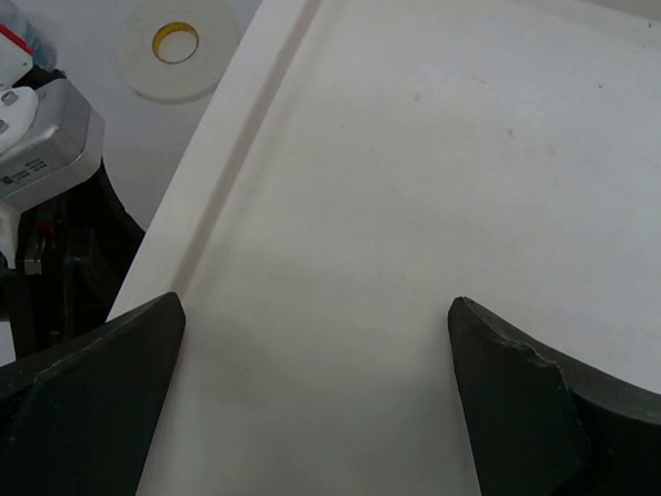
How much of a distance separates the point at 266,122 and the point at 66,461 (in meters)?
0.112

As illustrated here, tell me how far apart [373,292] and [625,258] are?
76mm

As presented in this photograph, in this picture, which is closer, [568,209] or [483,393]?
[483,393]

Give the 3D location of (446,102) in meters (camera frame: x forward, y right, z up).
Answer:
(0.164, 0.038, 0.047)

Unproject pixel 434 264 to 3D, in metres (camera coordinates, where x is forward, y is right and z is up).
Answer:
(0.151, 0.031, -0.005)

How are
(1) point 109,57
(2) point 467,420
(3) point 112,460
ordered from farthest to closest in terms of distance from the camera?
1. (1) point 109,57
2. (2) point 467,420
3. (3) point 112,460

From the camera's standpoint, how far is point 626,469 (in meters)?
0.061

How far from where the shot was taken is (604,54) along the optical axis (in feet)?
0.540

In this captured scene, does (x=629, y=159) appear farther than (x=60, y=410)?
Yes

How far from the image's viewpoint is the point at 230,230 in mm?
156

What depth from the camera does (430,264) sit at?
0.496 ft

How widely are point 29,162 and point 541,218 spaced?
17.3cm

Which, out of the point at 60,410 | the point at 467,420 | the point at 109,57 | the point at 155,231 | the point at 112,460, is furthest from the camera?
the point at 109,57

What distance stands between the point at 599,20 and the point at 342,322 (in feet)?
0.434

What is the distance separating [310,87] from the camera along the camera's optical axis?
0.167 m

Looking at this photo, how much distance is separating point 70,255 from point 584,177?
0.199 metres

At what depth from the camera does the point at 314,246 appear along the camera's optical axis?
0.505 ft

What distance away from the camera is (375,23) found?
171mm

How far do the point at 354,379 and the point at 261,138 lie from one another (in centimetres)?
8.0

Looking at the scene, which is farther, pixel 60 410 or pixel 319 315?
pixel 319 315

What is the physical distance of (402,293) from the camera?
0.149 meters

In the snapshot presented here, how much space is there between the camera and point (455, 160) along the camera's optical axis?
159 mm

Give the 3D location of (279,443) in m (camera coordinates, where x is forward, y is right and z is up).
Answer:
(0.141, -0.014, -0.055)
